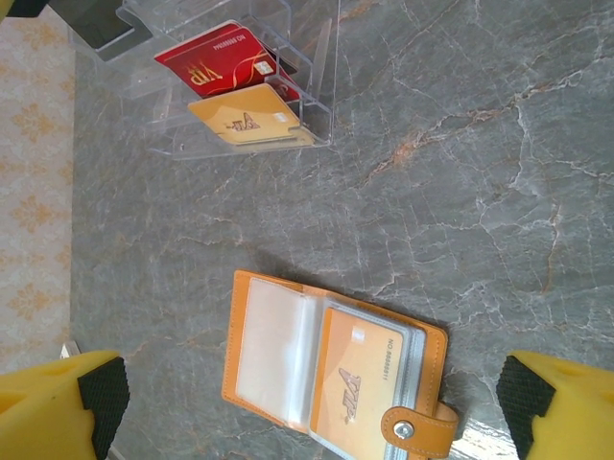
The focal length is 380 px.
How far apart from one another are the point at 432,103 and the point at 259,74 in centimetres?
10.4

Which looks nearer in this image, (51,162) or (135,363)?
(135,363)

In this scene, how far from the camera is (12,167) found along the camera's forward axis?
548mm

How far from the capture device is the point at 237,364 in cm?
28.1

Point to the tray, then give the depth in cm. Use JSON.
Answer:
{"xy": [319, 91], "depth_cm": 25.7}

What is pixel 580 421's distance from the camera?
6.6cm

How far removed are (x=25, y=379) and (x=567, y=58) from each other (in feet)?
0.729

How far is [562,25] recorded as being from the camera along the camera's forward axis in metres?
0.168

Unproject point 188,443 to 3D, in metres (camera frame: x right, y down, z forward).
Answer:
(-0.121, 0.214, 0.367)

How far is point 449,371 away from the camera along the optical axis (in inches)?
7.95

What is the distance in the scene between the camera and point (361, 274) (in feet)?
0.780

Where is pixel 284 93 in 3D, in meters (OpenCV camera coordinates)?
(-0.017, -0.084, 0.234)

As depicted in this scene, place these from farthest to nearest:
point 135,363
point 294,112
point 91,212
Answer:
point 91,212 > point 135,363 > point 294,112

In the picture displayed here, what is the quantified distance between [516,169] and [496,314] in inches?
2.86

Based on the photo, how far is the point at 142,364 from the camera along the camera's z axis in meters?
0.426

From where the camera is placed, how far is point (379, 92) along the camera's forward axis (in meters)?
0.228

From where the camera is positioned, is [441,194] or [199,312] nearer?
[441,194]

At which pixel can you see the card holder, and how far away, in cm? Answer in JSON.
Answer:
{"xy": [235, 337], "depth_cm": 27.6}

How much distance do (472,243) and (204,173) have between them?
9.53 inches
